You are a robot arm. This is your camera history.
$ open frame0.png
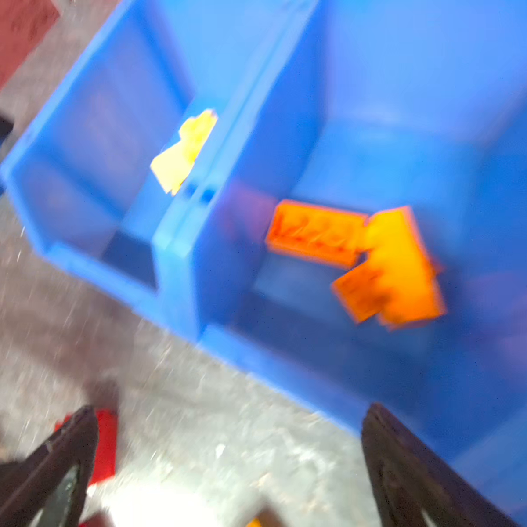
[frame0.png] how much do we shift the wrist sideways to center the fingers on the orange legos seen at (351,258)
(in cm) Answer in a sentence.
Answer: The horizontal offset in the image from the tool tip to the orange legos seen at (351,258) is 9.1 cm right.
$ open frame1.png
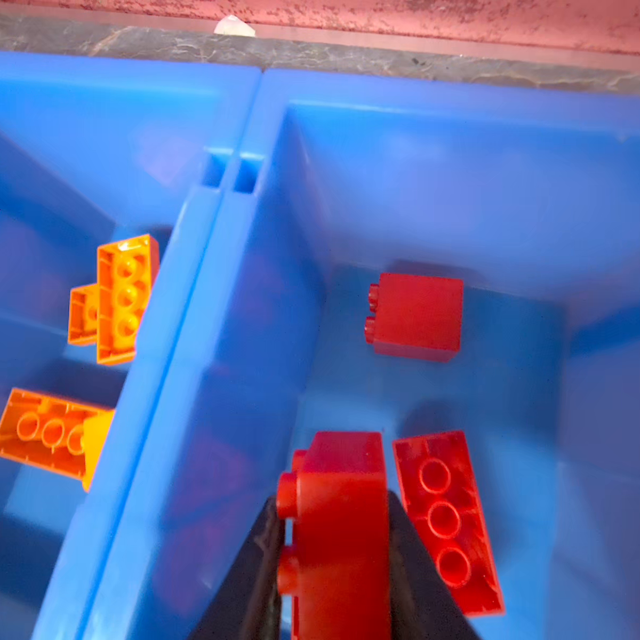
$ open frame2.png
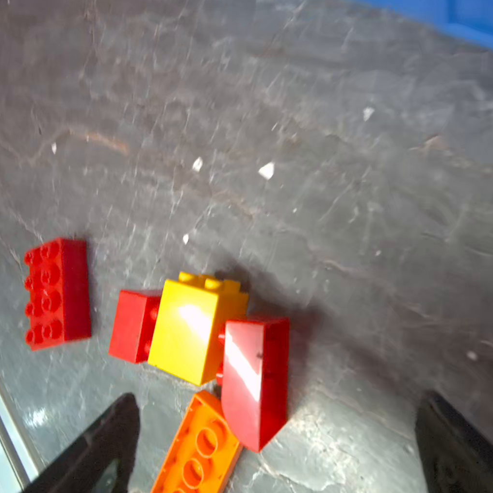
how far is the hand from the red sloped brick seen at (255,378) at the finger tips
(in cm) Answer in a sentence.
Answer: From the fingertips, the distance to the red sloped brick seen at (255,378) comes to 4.2 cm.
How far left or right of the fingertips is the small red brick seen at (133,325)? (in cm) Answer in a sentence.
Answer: To be in line with the small red brick seen at (133,325), the fingertips should slide 6.8 cm left.
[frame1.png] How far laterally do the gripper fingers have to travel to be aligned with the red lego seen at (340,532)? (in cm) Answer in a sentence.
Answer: The lateral offset of the red lego seen at (340,532) from the gripper fingertips is 0.4 cm right.
